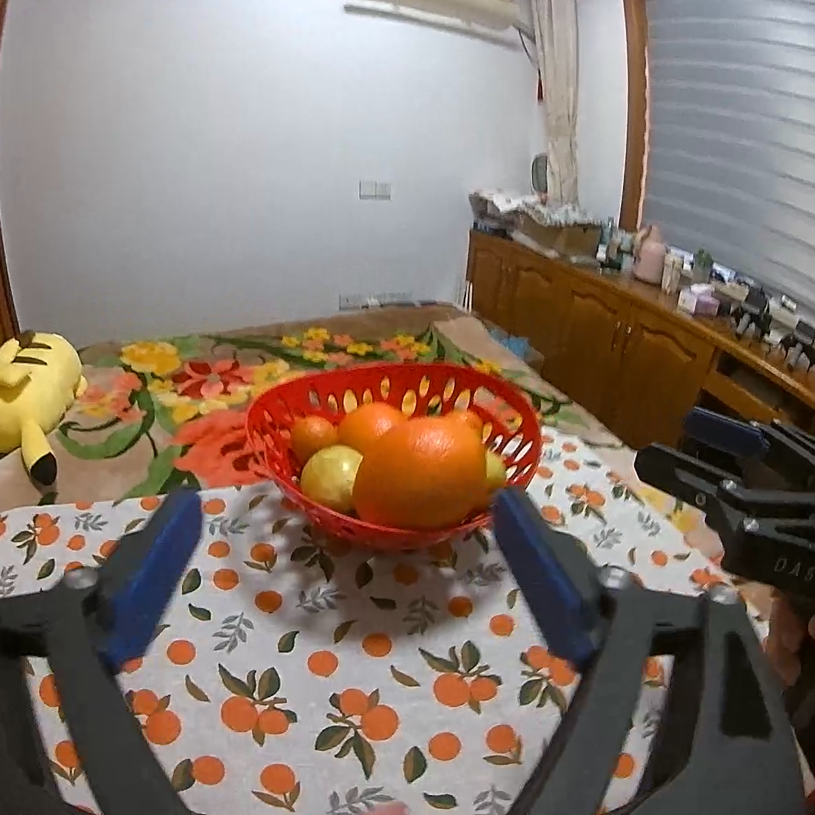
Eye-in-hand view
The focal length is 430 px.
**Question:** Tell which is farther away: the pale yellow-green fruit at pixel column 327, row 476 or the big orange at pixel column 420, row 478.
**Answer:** The pale yellow-green fruit is more distant.

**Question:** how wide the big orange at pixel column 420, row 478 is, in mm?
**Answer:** Around 81 mm, I'd say.

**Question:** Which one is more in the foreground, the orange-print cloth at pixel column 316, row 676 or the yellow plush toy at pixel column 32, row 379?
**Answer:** It's the orange-print cloth.

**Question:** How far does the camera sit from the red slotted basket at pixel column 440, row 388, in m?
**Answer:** Around 0.439 m.

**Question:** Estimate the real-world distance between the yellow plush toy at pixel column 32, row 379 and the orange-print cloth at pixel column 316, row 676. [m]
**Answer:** ~0.877 m

